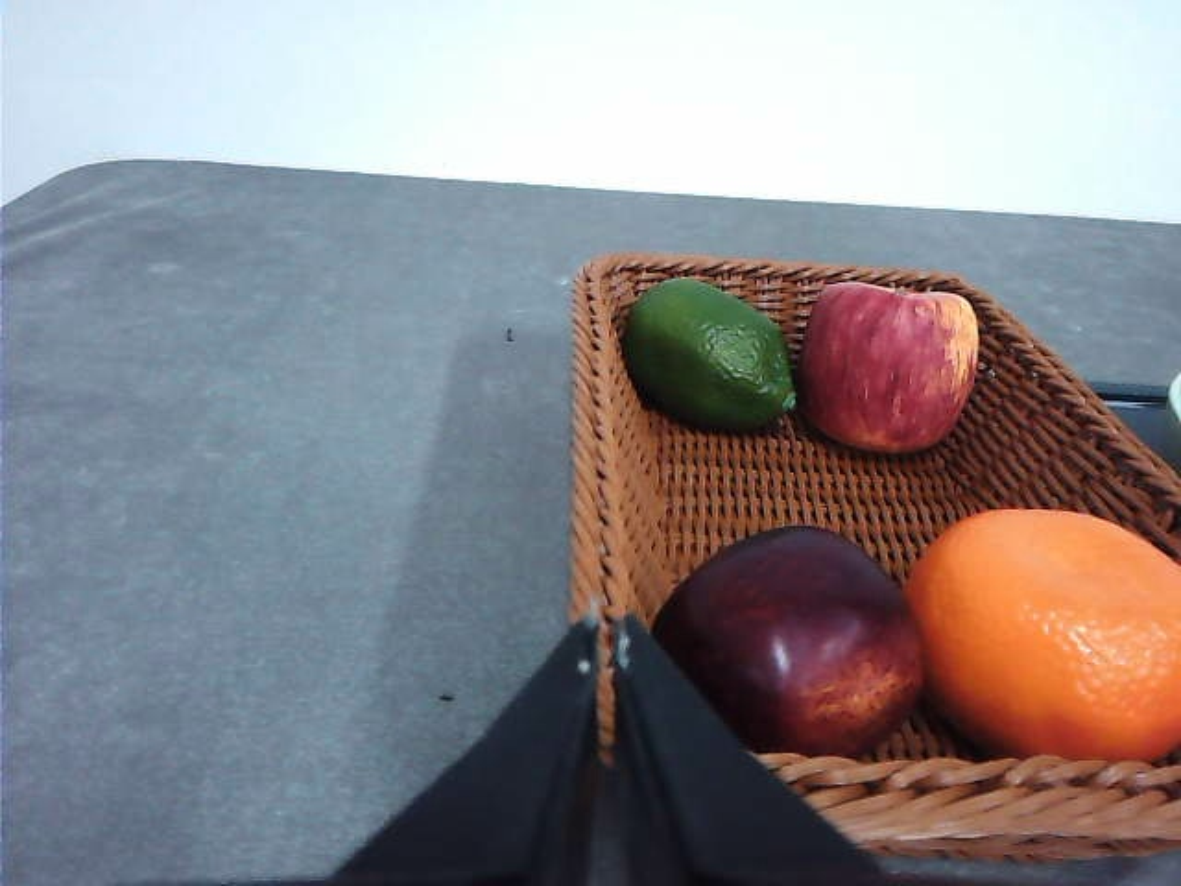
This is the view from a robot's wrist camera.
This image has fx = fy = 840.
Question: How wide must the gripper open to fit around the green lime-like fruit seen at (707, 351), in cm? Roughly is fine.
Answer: 6 cm

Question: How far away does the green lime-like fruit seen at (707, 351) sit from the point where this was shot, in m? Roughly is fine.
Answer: 0.35 m

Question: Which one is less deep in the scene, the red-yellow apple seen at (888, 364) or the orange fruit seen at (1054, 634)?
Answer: the orange fruit

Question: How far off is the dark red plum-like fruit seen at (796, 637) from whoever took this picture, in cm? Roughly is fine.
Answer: 20 cm

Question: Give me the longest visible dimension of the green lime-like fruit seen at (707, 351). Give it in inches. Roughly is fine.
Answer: 3 in

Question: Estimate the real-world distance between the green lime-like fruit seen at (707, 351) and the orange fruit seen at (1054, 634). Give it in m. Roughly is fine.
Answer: 0.18 m

